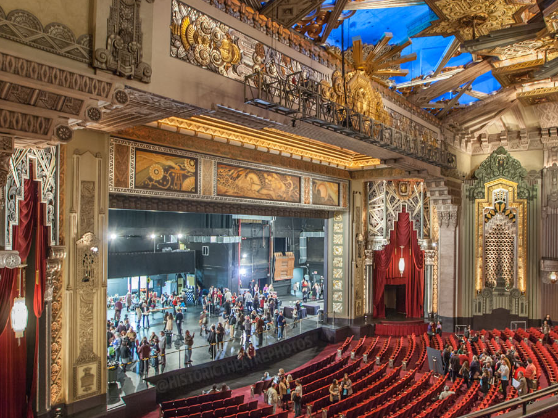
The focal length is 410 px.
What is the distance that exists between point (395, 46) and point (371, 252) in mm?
8800

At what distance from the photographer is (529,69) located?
11.5 m

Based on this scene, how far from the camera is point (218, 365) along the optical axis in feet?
40.0

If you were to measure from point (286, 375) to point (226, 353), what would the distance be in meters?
2.79

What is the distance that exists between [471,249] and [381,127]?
10.1 m

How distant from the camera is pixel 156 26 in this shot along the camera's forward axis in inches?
240

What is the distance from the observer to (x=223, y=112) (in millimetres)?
7064

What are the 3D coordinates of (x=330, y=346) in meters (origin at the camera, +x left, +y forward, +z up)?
(-2.02, 15.47, -5.26)

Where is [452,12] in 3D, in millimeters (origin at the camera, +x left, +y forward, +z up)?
(-3722, 8644, 4166)

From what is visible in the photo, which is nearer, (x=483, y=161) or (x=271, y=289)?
(x=483, y=161)

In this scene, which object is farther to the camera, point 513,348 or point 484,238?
point 484,238

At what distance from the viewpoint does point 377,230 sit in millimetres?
16721

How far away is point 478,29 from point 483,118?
7.36 m

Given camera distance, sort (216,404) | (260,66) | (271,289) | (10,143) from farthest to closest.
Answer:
(271,289) > (216,404) > (260,66) > (10,143)

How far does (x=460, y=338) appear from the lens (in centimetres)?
1350

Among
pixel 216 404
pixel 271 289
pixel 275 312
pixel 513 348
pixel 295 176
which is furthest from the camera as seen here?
pixel 271 289

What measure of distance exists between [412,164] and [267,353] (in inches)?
308

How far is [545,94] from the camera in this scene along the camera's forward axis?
14.0m

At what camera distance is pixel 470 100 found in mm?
14617

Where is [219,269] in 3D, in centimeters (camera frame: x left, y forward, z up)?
(285, 2096, -303)

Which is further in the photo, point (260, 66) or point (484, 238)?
point (484, 238)

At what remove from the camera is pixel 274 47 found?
805 centimetres

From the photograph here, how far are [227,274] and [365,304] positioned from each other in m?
7.24
